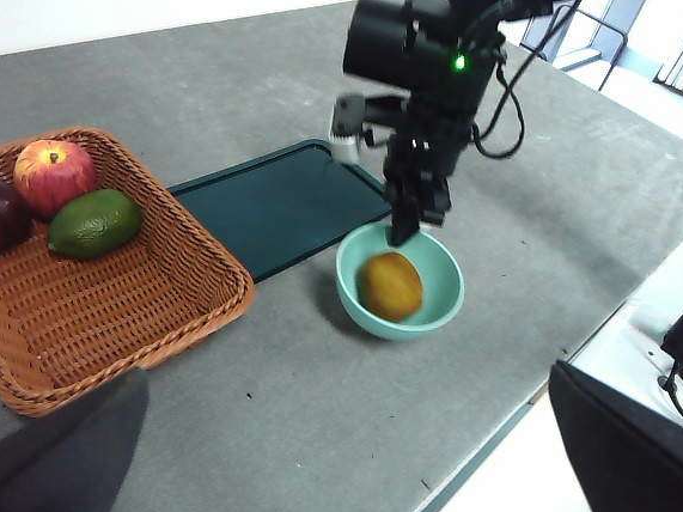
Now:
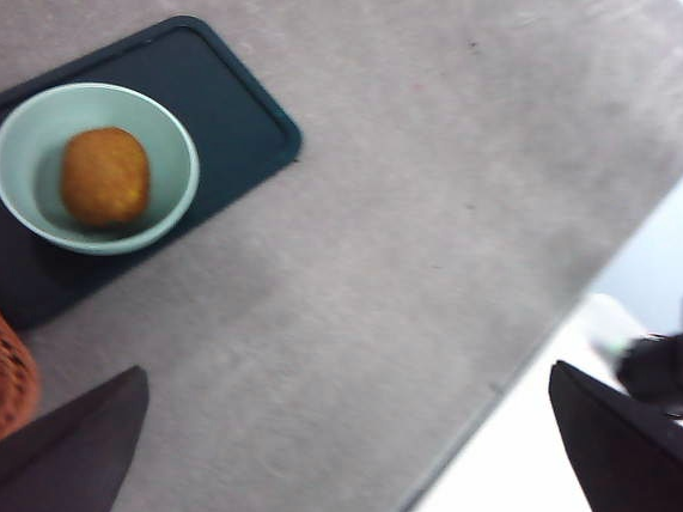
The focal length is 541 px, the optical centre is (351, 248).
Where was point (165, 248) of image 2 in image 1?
[311, 255]
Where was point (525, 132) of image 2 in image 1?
[556, 200]
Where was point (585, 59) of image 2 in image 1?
[594, 160]
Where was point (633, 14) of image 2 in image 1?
[626, 136]
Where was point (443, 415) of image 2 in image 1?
[525, 365]
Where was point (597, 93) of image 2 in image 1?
[608, 179]
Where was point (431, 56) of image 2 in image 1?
[478, 159]
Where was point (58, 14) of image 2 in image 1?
[238, 139]
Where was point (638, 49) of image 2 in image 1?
[635, 155]
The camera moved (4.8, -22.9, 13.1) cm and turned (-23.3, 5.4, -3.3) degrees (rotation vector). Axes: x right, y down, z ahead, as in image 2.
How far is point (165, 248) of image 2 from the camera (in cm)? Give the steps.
Match in image 1: (311, 255)
Lens distortion: small
With the camera's turn undone = (311, 255) rotated by (23.3, -5.4, 3.3) degrees = (259, 18)
Parallax in y = 18 - 248 = -230 px
Pixels from centre = 18 - 248 = -230 px
Depth = (focal length * move down - pixels from centre * move ahead) / parallax = (541 * (-22.9) - (-230) * 13.1) / (-230) = (-12388.9 - (-3013)) / (-230) = -9375.9 / (-230) = 40.8 cm
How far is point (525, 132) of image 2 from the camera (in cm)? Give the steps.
Match in image 1: (556, 200)
Lens distortion: small
With the camera's turn undone = (556, 200) rotated by (23.3, -5.4, 3.3) degrees = (530, -26)
Parallax in y = -26 - 132 = -158 px
Pixels from centre = -26 - 248 = -274 px
Depth = (focal length * move down - pixels from centre * move ahead) / parallax = (541 * (-22.9) - (-274) * 13.1) / (-158) = (-12388.9 - (-3589.4)) / (-158) = -8799.5 / (-158) = 55.7 cm
